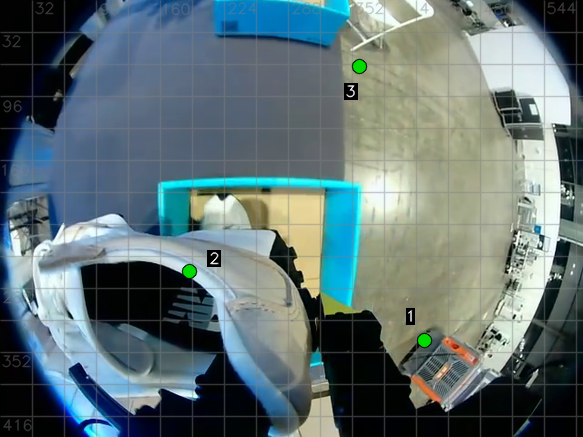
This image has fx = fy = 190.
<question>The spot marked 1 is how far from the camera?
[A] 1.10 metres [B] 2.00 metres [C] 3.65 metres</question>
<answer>B</answer>
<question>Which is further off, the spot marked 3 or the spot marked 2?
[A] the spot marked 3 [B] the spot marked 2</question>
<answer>A</answer>
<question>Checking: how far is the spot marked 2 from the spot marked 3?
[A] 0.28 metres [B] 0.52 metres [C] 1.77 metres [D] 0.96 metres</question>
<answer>C</answer>
